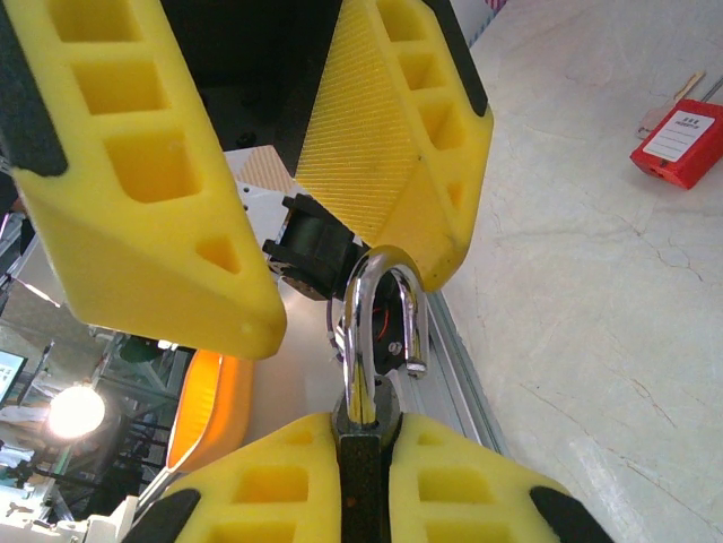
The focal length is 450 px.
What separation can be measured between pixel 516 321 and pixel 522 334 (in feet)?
0.043

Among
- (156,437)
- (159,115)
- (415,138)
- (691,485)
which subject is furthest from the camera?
(156,437)

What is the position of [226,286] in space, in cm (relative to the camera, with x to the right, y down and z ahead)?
(-1.8, 0.2, 6.1)

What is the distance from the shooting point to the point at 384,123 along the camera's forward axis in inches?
3.60

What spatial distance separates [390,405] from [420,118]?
5.5cm

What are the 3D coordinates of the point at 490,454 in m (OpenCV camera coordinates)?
(0.022, 0.030, 0.072)

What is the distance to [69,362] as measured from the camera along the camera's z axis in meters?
3.277

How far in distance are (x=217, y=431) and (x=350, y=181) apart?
57.6 centimetres

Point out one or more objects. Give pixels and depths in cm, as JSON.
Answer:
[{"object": "padlock", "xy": [362, 468], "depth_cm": 7.2}]

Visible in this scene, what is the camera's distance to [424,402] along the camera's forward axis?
38.0 centimetres

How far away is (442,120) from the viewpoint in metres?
0.094

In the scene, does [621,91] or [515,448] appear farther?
[621,91]

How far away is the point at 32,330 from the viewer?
331.0 centimetres

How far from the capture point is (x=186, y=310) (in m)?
0.064

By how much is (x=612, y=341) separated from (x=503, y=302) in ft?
0.315

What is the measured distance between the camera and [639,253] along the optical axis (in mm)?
279

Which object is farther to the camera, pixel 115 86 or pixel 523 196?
pixel 523 196

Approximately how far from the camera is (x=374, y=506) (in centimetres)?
7.2
